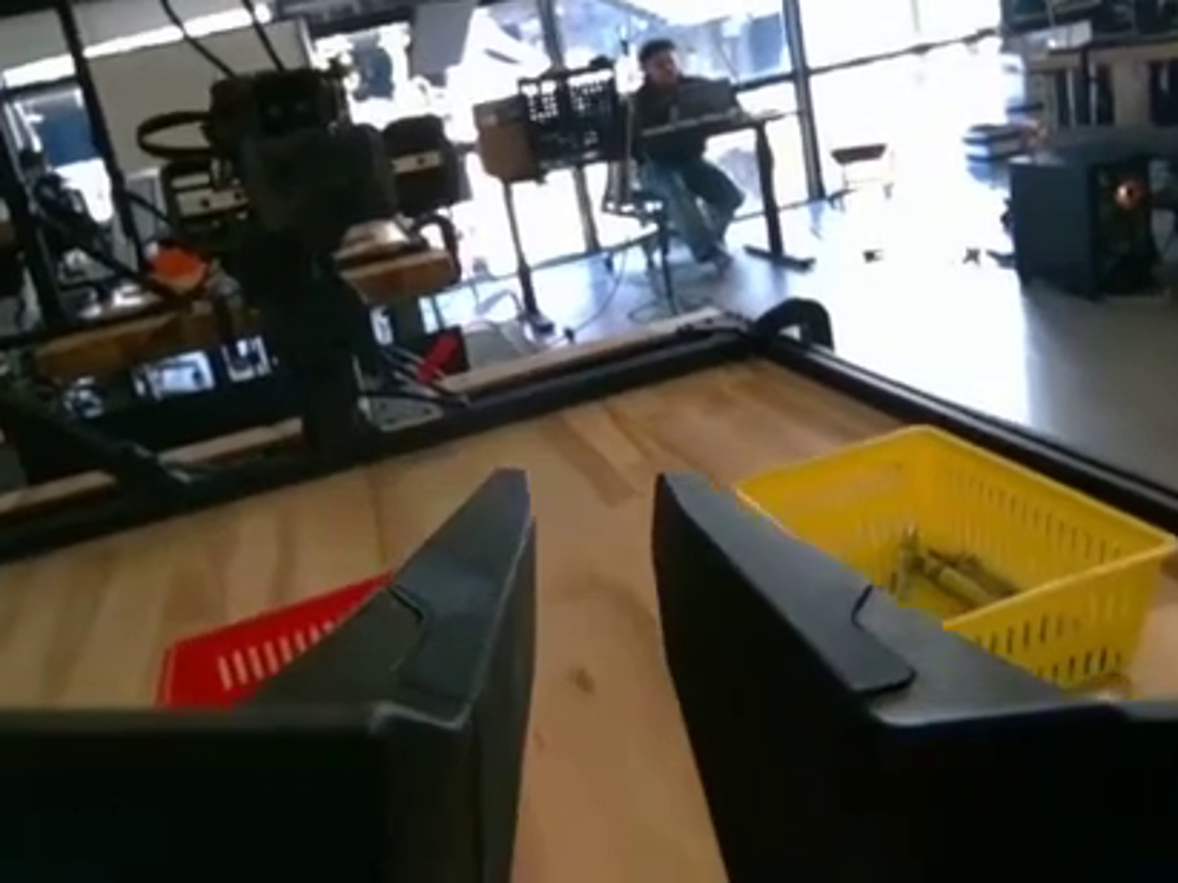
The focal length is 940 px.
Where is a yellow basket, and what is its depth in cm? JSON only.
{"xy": [910, 483], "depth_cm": 46.0}
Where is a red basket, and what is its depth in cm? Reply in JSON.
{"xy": [222, 663], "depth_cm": 41.4}
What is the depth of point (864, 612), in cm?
7.1
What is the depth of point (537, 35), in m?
4.31
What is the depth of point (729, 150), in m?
4.59
